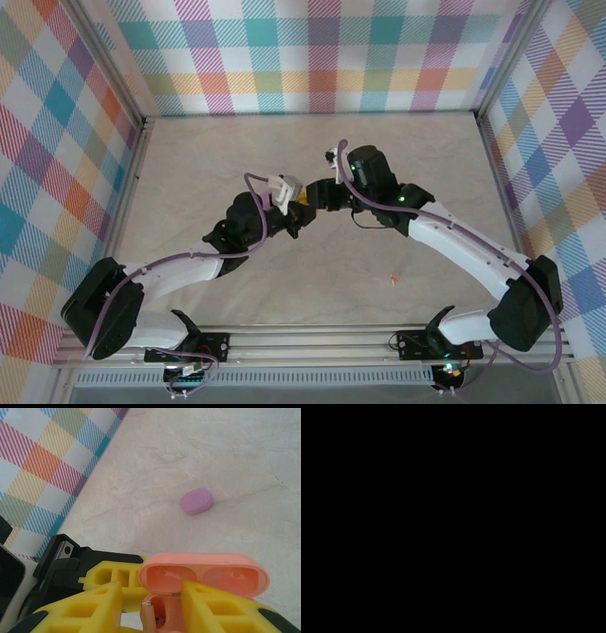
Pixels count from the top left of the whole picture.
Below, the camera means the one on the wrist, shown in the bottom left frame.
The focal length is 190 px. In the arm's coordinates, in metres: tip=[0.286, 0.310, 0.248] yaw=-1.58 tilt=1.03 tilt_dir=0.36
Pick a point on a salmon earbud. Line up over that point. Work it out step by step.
Salmon earbud: at (147, 618)
Spot straight below the gripper: (153, 590)
Gap right in the image ≈ 0.000 m
Gap up in the image ≈ -0.012 m
Image right, in the arm's axes = (cos(yaw), sin(yaw)) = (cos(-1.58), sin(-1.58)) = (-0.009, -1.000)
Image up, in the arm's axes = (-sin(yaw), cos(yaw)) = (1.000, -0.009)
Move = gap right × image right + gap up × image up = 0.000 × (-0.009, -1.000) + (-0.012) × (1.000, -0.009) = (-0.012, 0.000) m
Target = tip + move = (0.286, 0.310) + (-0.012, 0.000) = (0.274, 0.310) m
Length of the move = √((-0.012)² + 0.000²) = 0.012 m
Lined up to begin with (within 0.02 m)? 0.012 < 0.02, so yes
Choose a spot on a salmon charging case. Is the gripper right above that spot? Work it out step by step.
Salmon charging case: at (204, 575)
Spot straight below the gripper: (153, 590)
Gap right in the image ≈ 0.026 m
Gap up in the image ≈ 0.005 m
Image right, in the arm's axes = (cos(yaw), sin(yaw)) = (cos(-1.58), sin(-1.58)) = (-0.009, -1.000)
Image up, in the arm's axes = (-sin(yaw), cos(yaw)) = (1.000, -0.009)
Move = gap right × image right + gap up × image up = 0.026 × (-0.009, -1.000) + 0.005 × (1.000, -0.009) = (0.005, -0.026) m
Target = tip + move = (0.286, 0.310) + (0.005, -0.026) = (0.291, 0.284) m
Length of the move = √(0.005² + (-0.026)²) = 0.026 m
Lined up (within 0.02 m)? 0.026 ≥ 0.02, so no
